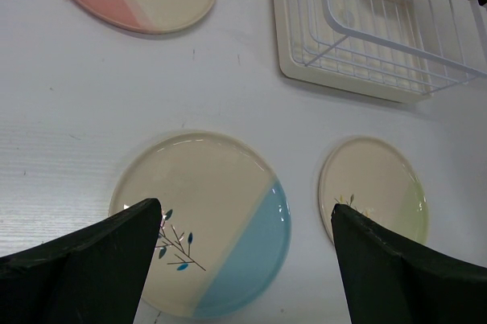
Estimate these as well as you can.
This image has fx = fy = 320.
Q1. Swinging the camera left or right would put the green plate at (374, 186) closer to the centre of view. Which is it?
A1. Right

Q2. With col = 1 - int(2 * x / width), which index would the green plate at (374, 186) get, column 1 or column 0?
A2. Column 0

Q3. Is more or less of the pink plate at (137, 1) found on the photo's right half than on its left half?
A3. Less

